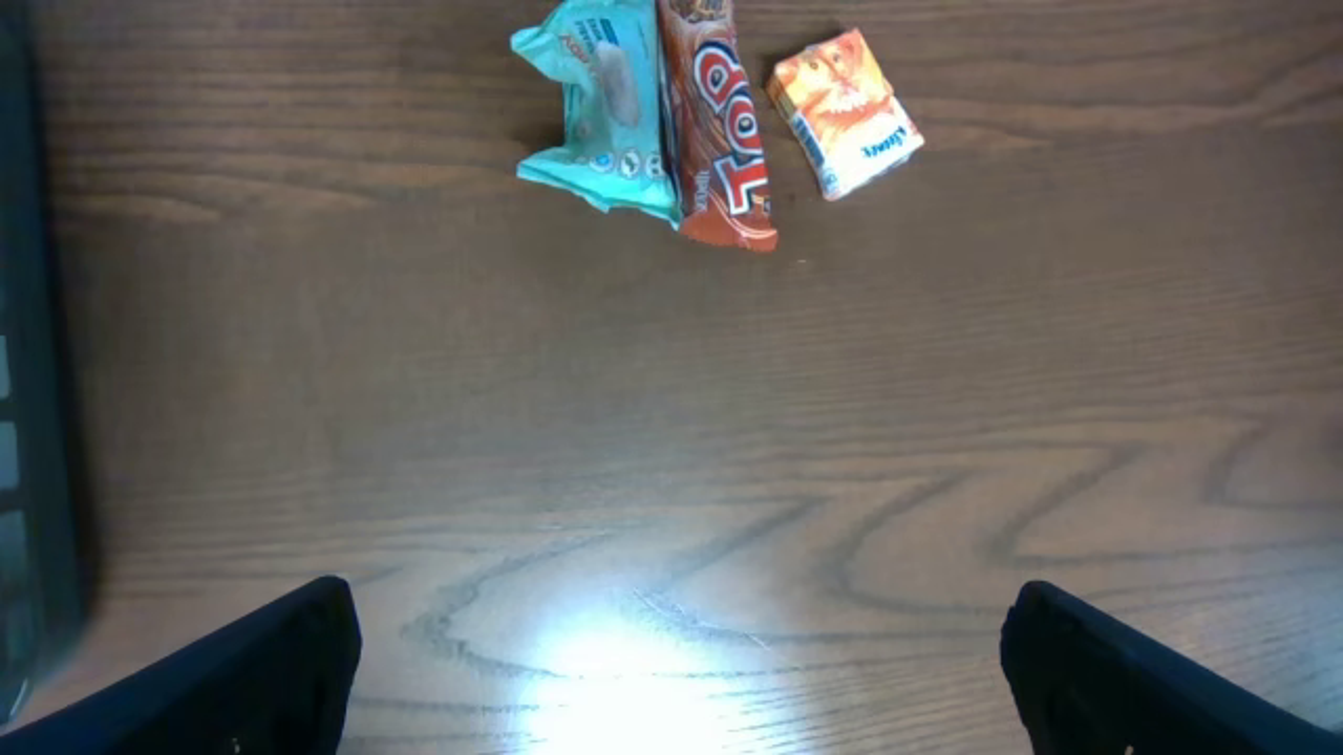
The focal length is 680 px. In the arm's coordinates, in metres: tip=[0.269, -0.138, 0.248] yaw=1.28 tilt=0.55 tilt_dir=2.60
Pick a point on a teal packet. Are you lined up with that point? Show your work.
Teal packet: pixel (594, 51)
Where the gripper would land: (597, 481)
Gap right in the picture: about -0.007 m
Gap up in the picture: about 0.202 m
Picture right, in the arm's axes = (cos(yaw), sin(yaw)) = (cos(1.28), sin(1.28)) = (0.287, 0.958)
Picture up, in the arm's axes = (-sin(yaw), cos(yaw)) = (-0.958, 0.287)
Move = gap right * picture right + gap up * picture up = -0.007 * (0.287, 0.958) + 0.202 * (-0.958, 0.287) = (-0.196, 0.051) m
New position = tip + move = (0.269, -0.138) + (-0.196, 0.051) = (0.073, -0.087) m
Length of the move = sqrt((-0.196)^2 + 0.051^2) = 0.203 m
Lined up (within 0.02 m)? 0.203 >= 0.02, so no
